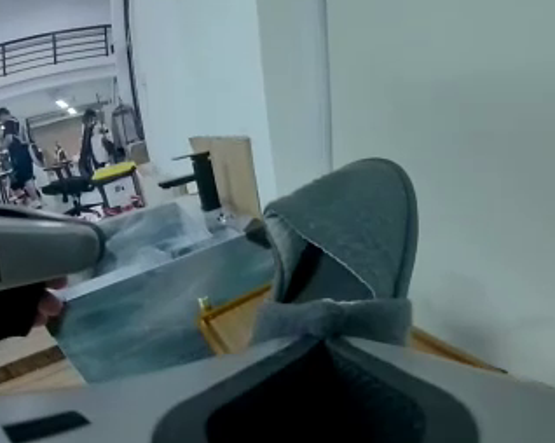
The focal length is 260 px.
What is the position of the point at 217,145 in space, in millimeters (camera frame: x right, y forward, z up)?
(-201, 844, 246)

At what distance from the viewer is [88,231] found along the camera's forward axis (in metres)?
0.804

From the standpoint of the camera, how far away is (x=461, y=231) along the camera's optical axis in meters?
0.431

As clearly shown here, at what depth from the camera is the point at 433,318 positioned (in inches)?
21.35

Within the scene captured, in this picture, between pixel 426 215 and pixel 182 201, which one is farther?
pixel 182 201

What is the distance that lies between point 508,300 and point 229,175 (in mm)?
797

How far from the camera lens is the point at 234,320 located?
545mm

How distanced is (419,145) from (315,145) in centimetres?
27.1

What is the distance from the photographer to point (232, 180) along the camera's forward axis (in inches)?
31.82

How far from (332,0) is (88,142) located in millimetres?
3271

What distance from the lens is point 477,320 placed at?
0.446 m

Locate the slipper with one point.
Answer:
(351, 227)

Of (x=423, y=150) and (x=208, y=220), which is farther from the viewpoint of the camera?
(x=208, y=220)

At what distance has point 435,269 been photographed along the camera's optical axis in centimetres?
50.4

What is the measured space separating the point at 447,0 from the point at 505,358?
0.734 m

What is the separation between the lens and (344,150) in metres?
0.620

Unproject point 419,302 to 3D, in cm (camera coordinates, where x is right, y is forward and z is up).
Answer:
(34.0, 56.4, -20.4)

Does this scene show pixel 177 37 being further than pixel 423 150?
Yes
